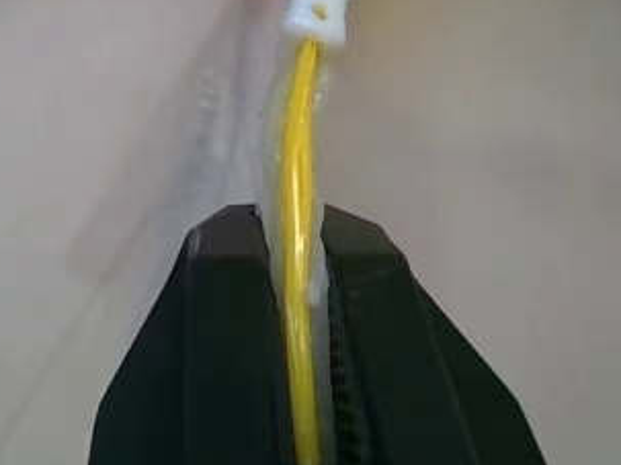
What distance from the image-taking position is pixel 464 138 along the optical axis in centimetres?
18.5

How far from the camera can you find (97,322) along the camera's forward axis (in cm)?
22.4

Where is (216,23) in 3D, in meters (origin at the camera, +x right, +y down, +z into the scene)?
(-0.031, -0.070, 0.266)

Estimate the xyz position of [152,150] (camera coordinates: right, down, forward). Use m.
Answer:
(-0.049, -0.025, 0.250)

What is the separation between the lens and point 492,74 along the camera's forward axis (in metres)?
0.189

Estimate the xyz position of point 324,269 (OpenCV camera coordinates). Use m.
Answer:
(0.001, 0.003, 0.076)

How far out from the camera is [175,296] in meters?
0.075

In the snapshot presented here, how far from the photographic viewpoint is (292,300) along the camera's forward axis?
2.88 inches

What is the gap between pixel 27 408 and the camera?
0.727 feet

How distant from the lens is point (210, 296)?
0.072 meters

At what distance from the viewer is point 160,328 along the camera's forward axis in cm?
7.2

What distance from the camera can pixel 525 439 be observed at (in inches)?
2.67
